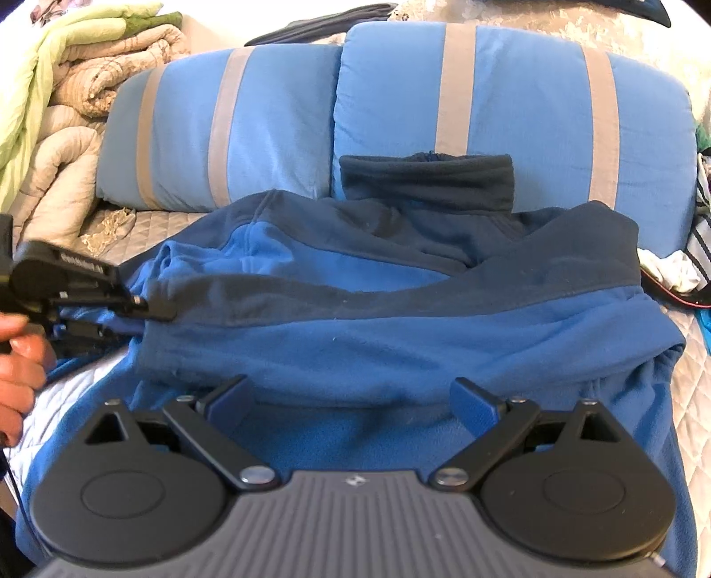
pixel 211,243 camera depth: 0.41 metres.
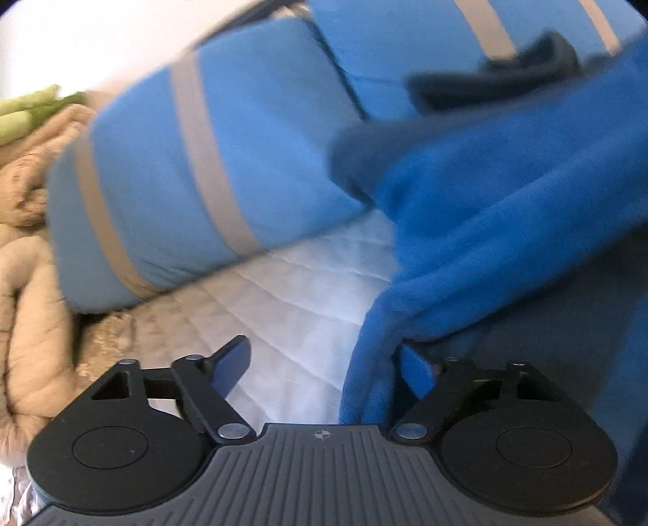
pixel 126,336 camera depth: 0.40 metres.
